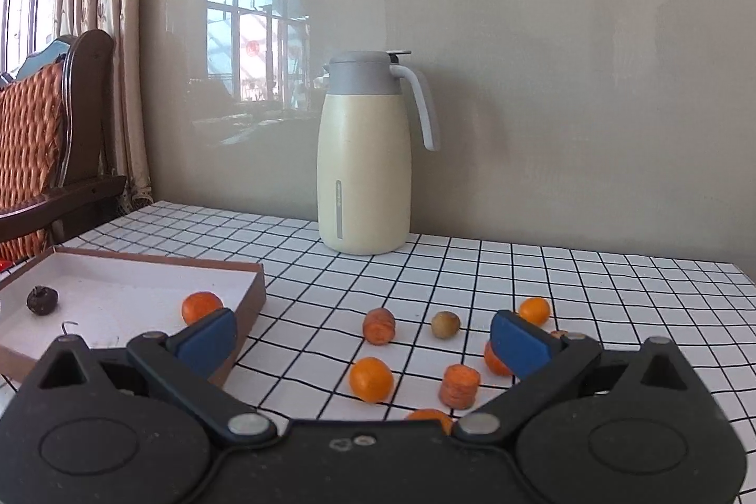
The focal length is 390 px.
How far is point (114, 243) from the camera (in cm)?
55.5
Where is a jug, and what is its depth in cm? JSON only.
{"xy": [363, 189], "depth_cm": 50.3}
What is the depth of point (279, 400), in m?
0.28
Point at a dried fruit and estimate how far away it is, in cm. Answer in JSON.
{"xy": [41, 300], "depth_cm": 33.5}
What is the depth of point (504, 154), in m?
0.56
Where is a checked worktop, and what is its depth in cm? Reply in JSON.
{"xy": [611, 277], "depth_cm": 45.1}
